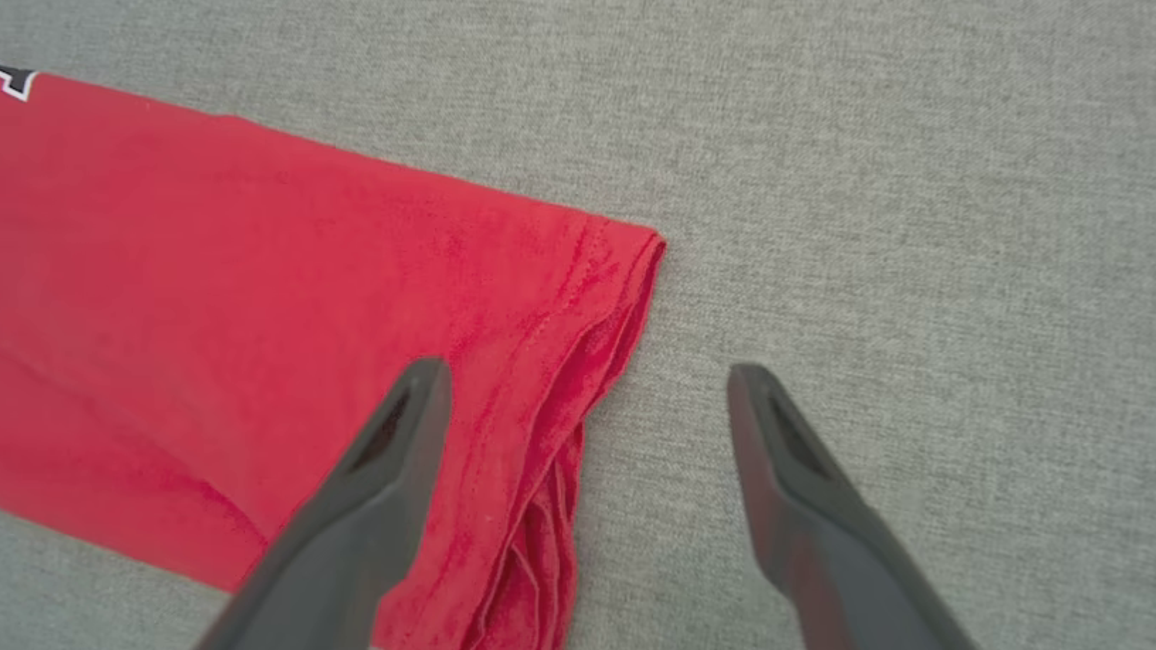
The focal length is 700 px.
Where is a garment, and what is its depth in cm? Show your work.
Location: (194, 262)
Edge pixels: (73, 536), (191, 110)
Apparent size = √((191 - 73)² + (536 - 110)²) = 442 px
Actual size ≈ 14.4 cm
Distance = focal length × actual size / apparent size = 700 × 14.4 / 442 = 22.8 cm
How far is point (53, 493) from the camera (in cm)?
22.5
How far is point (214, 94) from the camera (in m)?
0.235
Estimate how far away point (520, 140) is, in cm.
20.4
